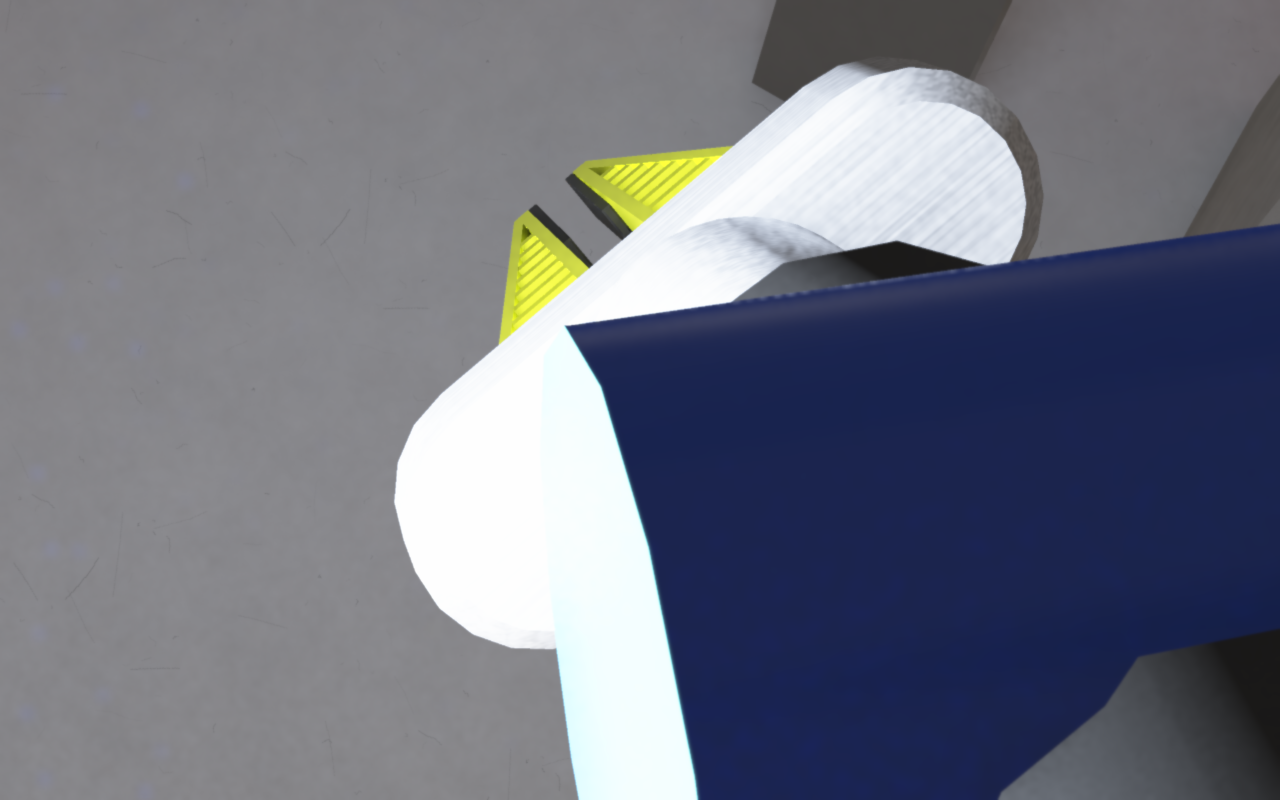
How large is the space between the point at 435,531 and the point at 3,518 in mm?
1491

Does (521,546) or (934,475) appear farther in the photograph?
(521,546)

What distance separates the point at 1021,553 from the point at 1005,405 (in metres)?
0.02

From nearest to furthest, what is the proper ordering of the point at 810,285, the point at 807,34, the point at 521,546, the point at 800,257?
1. the point at 810,285
2. the point at 800,257
3. the point at 521,546
4. the point at 807,34

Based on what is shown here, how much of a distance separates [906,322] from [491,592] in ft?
0.56

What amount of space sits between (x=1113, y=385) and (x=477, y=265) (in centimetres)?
170.9

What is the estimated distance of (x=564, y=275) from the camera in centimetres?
44.7

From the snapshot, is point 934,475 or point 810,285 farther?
point 810,285

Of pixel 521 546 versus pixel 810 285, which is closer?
pixel 810 285

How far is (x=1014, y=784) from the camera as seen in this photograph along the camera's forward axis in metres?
0.20

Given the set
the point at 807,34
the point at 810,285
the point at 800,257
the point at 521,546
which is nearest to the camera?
the point at 810,285

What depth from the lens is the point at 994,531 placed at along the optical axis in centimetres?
20.3

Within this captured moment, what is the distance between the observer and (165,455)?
1.83 meters

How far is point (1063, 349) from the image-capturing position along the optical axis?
0.710 feet

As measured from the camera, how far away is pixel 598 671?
24.3cm

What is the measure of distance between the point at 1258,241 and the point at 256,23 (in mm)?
1794

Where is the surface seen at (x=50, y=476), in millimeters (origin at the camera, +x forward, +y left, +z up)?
(1814, 447, -58)

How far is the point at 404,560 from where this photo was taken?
5.964 ft

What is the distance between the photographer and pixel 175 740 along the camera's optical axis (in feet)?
5.75

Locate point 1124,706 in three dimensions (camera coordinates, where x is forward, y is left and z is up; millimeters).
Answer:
(197, -40, -25)

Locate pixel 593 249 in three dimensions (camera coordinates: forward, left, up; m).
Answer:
(1.925, 0.037, 0.121)

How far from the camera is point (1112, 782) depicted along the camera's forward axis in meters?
0.19

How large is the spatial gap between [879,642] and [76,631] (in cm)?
164.2
